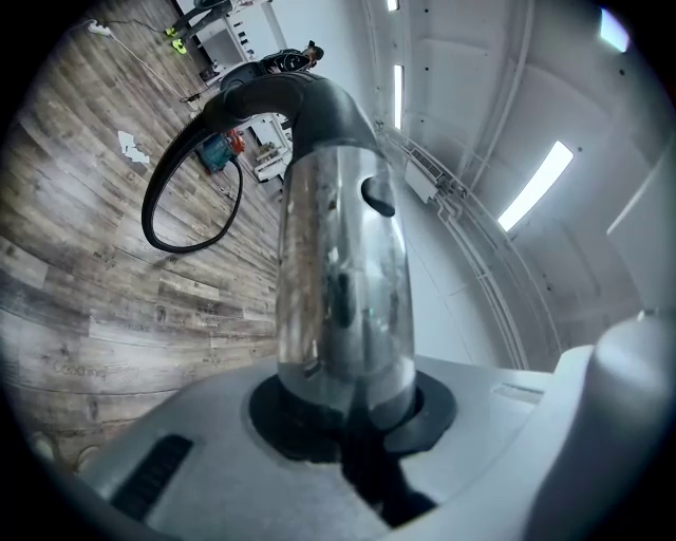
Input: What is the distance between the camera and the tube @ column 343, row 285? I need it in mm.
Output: Around 59 millimetres.
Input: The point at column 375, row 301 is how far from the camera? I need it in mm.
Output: I'd say 60 millimetres.
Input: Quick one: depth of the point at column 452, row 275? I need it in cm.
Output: The depth is 250.1 centimetres.
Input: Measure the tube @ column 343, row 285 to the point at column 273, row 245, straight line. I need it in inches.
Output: It's about 90.9 inches.
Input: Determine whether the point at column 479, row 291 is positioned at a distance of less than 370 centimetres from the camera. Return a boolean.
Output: true
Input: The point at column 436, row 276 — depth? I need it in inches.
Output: Approximately 101.0 inches.
